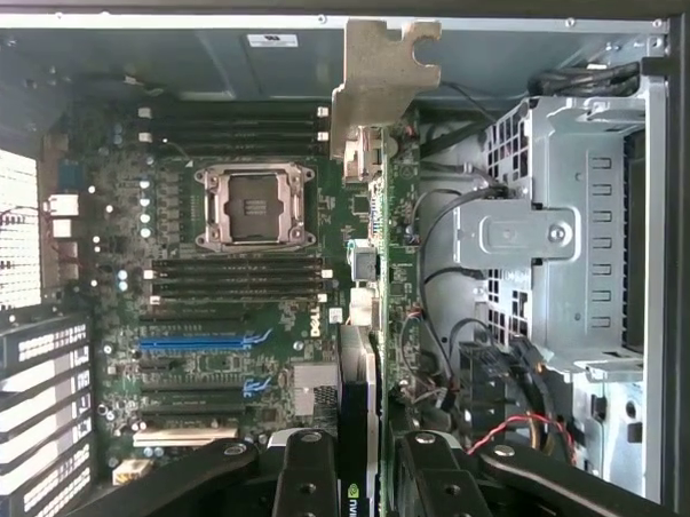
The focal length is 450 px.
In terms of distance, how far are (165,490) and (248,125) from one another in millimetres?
347

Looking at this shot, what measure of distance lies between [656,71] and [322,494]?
0.29 metres

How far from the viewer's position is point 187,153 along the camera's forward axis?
15.16 inches

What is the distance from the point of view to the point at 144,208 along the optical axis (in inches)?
15.14

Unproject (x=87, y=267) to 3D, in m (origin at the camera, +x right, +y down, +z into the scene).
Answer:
(-0.219, 0.007, 0.377)

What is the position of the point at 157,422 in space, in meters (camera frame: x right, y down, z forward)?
(-0.164, 0.143, 0.387)

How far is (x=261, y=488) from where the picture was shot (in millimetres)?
93

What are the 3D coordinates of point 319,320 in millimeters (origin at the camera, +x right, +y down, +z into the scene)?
(-22, 54, 393)

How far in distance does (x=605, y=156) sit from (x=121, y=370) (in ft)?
1.38

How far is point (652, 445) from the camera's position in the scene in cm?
25.8

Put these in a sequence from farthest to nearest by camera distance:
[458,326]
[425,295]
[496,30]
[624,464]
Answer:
[425,295]
[458,326]
[624,464]
[496,30]

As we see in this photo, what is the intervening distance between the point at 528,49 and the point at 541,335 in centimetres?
19.2

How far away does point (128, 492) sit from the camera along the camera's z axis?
0.08 meters

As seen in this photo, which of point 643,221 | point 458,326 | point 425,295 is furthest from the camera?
point 425,295

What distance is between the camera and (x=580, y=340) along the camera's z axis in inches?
12.62

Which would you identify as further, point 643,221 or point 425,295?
point 425,295

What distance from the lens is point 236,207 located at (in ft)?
1.27

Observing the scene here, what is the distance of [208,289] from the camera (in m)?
0.39

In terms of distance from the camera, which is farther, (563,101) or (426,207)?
(426,207)

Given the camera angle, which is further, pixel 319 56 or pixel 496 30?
pixel 319 56

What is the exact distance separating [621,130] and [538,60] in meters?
0.08

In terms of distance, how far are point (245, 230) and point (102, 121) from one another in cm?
15.3

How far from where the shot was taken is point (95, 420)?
1.268 ft
